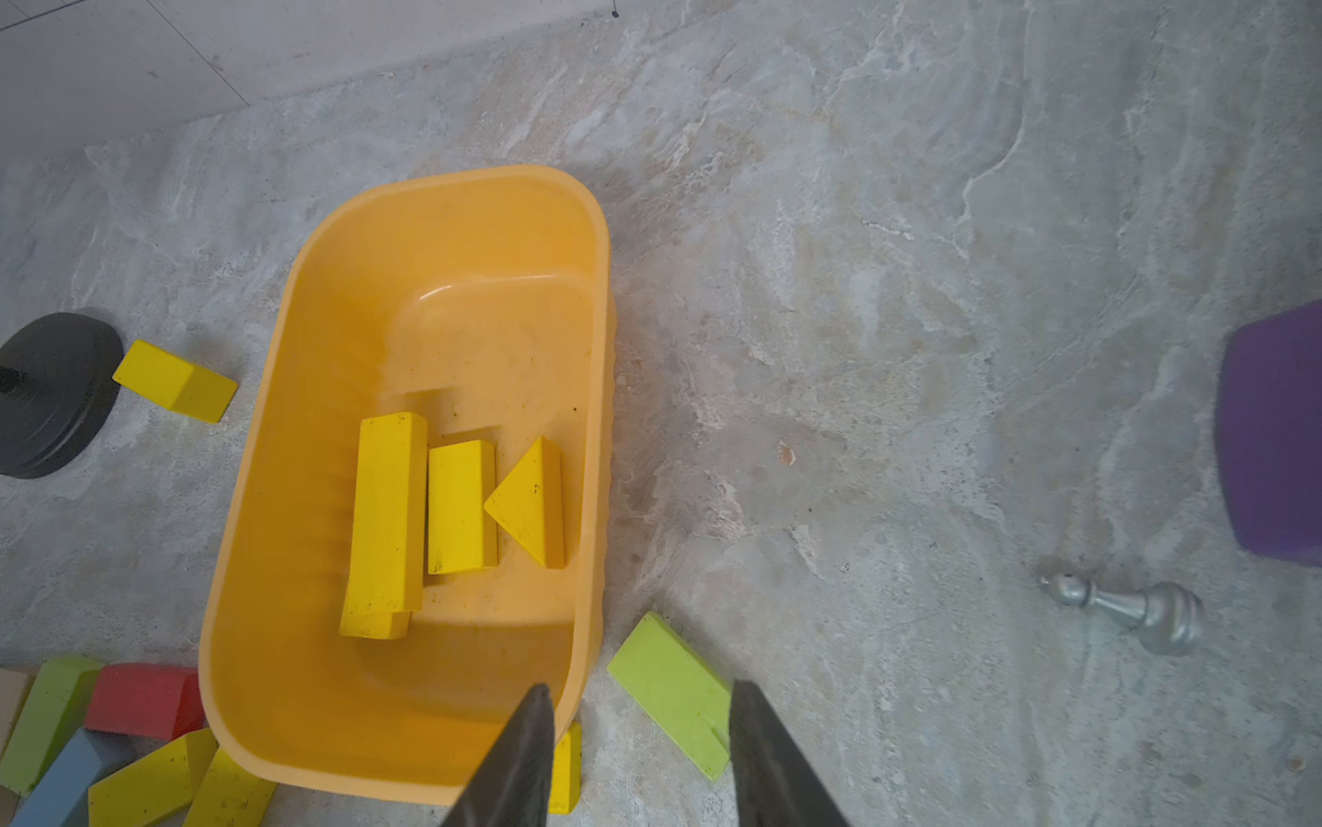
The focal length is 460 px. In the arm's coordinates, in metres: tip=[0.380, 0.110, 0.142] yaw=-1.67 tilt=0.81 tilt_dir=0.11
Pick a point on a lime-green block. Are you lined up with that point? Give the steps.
Lime-green block: pixel (668, 679)
Going straight down, the gripper lands at: (700, 652)
Gap right in the image ~ -0.014 m
Gap up in the image ~ -0.009 m
Image right, in the arm's axes = (cos(yaw), sin(yaw)) = (cos(-1.67), sin(-1.67)) = (-0.099, -0.995)
Image up, in the arm's axes = (-sin(yaw), cos(yaw)) = (0.995, -0.099)
Move = gap right * image right + gap up * image up = -0.014 * (-0.099, -0.995) + (-0.009) * (0.995, -0.099) = (-0.008, 0.015) m
New position = tip + move = (0.380, 0.110) + (-0.008, 0.015) = (0.372, 0.125) m
Distance to move = sqrt((-0.008)**2 + 0.015**2) = 0.017 m
Lined up (within 0.02 m)? 0.017 < 0.02, so yes
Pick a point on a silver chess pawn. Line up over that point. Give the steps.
Silver chess pawn: pixel (1163, 610)
Going straight down, the gripper lands at: (700, 652)
Gap right in the image ~ 0.167 m
Gap up in the image ~ 0.019 m
Image right, in the arm's axes = (cos(yaw), sin(yaw)) = (cos(-1.67), sin(-1.67)) = (-0.099, -0.995)
Image up, in the arm's axes = (-sin(yaw), cos(yaw)) = (0.995, -0.099)
Move = gap right * image right + gap up * image up = 0.167 * (-0.099, -0.995) + 0.019 * (0.995, -0.099) = (0.002, -0.168) m
New position = tip + move = (0.380, 0.110) + (0.002, -0.168) = (0.382, -0.058) m
Distance to move = sqrt(0.002**2 + (-0.168)**2) = 0.168 m
Lined up already (within 0.02 m)? 0.168 >= 0.02, so no
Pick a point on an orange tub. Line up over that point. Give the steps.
Orange tub: pixel (447, 311)
Going straight down, the gripper lands at: (700, 652)
Gap right in the image ~ -0.148 m
Gap up in the image ~ 0.175 m
Image right, in the arm's axes = (cos(yaw), sin(yaw)) = (cos(-1.67), sin(-1.67)) = (-0.099, -0.995)
Image up, in the arm's axes = (-sin(yaw), cos(yaw)) = (0.995, -0.099)
Move = gap right * image right + gap up * image up = -0.148 * (-0.099, -0.995) + 0.175 * (0.995, -0.099) = (0.189, 0.130) m
New position = tip + move = (0.380, 0.110) + (0.189, 0.130) = (0.569, 0.240) m
Distance to move = sqrt(0.189**2 + 0.130**2) = 0.229 m
Lined up already (within 0.02 m)? 0.229 >= 0.02, so no
